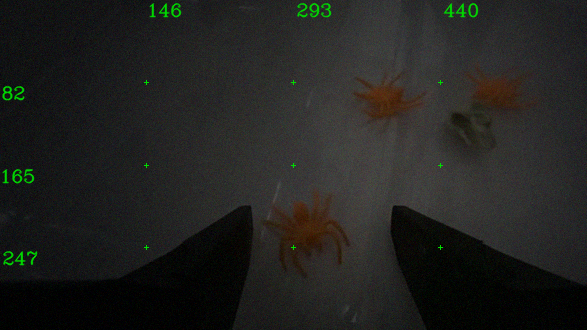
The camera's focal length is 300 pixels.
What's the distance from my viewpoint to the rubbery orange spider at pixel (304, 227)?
Approximately 0.109 m.
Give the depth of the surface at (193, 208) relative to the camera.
It's about 0.116 m away.
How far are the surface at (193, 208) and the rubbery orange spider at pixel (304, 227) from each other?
0.044 m or so.
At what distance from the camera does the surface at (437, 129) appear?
Roughly 0.131 m from the viewpoint.
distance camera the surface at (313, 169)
The depth is 0.123 m.
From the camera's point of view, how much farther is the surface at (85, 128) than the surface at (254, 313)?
Approximately 0.045 m.
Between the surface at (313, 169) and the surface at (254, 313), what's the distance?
Around 0.058 m, point to point.
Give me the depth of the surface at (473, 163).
Roughly 0.121 m.
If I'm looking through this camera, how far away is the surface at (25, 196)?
Roughly 0.121 m from the viewpoint.
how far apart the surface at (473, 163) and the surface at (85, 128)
I'd say 0.175 m.
